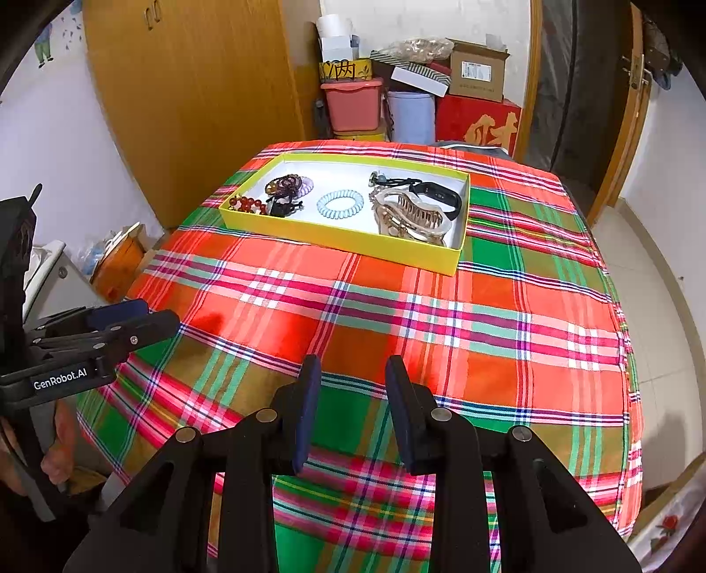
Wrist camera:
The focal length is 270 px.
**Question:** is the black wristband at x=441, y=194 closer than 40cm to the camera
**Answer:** Yep.

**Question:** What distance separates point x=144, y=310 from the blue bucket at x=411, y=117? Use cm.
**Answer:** Roughly 106.3cm.

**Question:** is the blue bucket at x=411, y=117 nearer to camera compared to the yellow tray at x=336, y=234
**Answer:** Nope.

